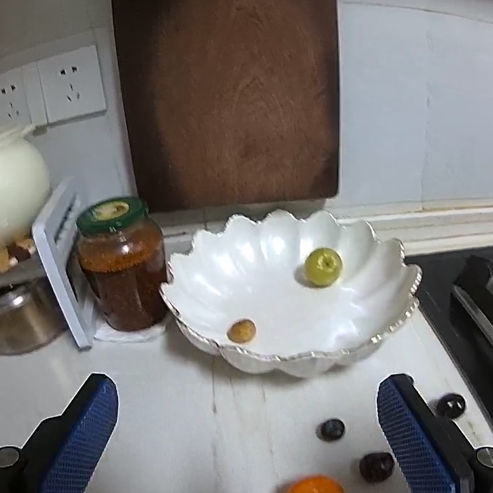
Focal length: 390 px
(1) If this photo were cut into a left photo and a right photo, which one, right or left, would the sauce jar mostly be missing from?
Solution: Right.
(2) Which direction, right or left, would the sauce jar need to go to end up on the other side of the green fruit at (323, 265) as seen by the camera?
Solution: Right.
